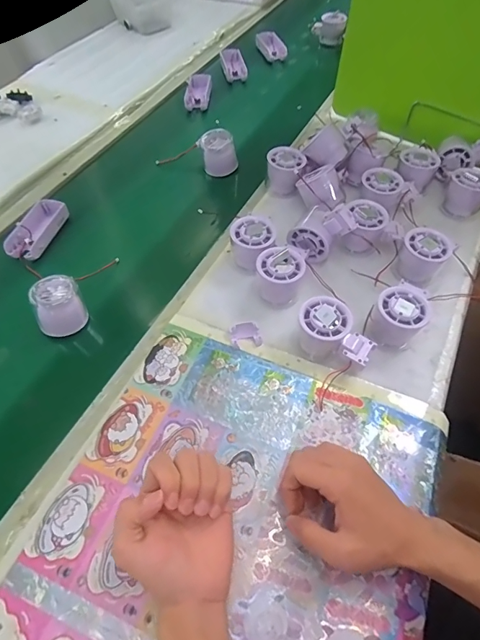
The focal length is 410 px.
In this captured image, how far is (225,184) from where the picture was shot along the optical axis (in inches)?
28.71

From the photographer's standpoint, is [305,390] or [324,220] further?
[324,220]

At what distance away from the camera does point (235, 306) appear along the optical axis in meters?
0.516

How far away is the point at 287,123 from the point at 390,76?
189 mm

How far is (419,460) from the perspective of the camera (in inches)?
16.45

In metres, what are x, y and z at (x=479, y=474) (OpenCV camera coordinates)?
(0.362, 0.234, 0.622)

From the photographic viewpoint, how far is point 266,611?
341mm

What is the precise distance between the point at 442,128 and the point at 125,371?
2.036 feet

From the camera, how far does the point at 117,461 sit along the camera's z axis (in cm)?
40.7

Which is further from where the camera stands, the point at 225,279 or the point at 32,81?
the point at 32,81

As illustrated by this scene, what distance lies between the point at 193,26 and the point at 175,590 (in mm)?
1195

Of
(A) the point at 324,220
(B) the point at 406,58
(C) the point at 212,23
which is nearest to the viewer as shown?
(A) the point at 324,220

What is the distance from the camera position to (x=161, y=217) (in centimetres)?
69.8

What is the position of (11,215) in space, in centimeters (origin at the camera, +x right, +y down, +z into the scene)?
(-35.7, -16.3, 64.3)

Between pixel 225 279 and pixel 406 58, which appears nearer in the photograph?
pixel 225 279

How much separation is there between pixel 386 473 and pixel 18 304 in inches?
19.34

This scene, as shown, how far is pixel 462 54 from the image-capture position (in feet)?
1.990

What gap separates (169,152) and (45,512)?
23.89 inches

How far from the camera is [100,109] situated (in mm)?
802

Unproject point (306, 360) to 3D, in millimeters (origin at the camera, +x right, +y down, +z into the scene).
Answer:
(78, 47, 479)

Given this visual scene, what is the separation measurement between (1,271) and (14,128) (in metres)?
0.360

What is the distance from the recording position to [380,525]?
1.098ft

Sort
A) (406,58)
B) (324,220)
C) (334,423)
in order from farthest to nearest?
(406,58), (324,220), (334,423)
